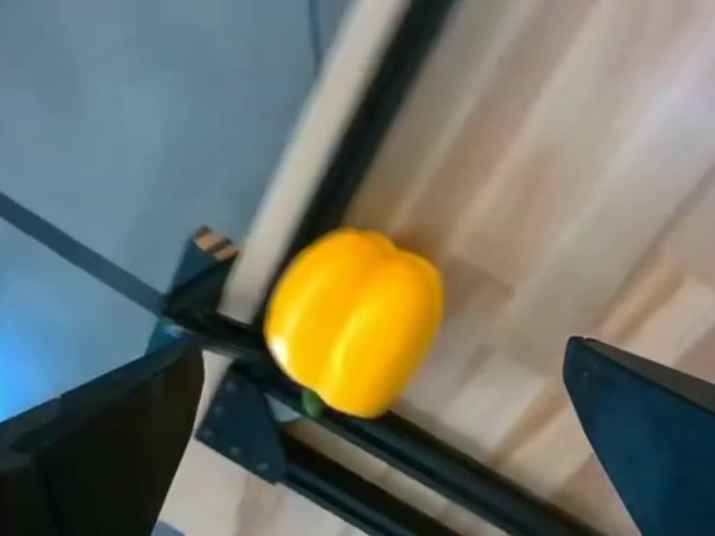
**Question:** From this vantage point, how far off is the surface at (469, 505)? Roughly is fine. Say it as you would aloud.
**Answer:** two hundred eighty-seven millimetres

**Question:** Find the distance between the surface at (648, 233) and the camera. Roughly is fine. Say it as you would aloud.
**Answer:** two hundred thirty-three millimetres

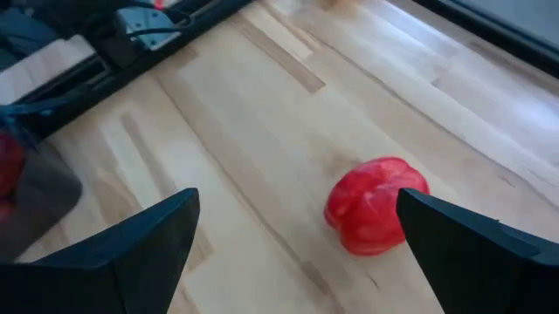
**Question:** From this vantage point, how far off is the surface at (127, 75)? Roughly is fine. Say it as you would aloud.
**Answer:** four hundred six millimetres

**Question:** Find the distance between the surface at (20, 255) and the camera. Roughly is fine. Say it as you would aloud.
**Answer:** three hundred nineteen millimetres

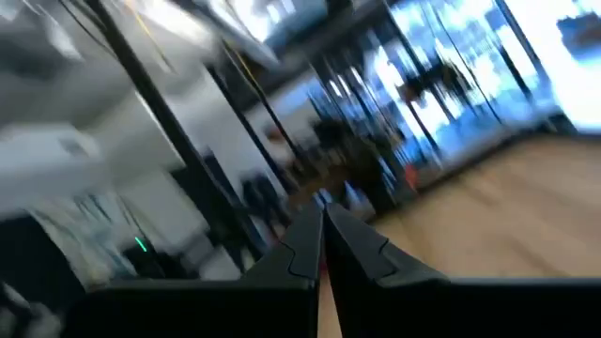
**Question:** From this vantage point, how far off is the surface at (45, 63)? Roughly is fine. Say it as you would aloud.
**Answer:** one thousand nine hundred eighty-one millimetres

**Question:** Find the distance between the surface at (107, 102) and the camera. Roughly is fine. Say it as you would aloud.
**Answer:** two thousand six hundred thirty-five millimetres

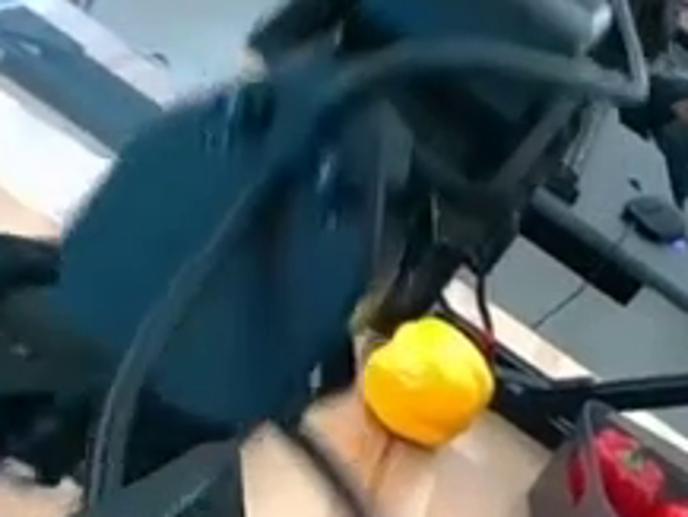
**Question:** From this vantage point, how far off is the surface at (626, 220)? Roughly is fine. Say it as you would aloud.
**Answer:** one thousand two hundred eighteen millimetres

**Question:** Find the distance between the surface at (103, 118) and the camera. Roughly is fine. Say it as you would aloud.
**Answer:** eight hundred thirty-one millimetres

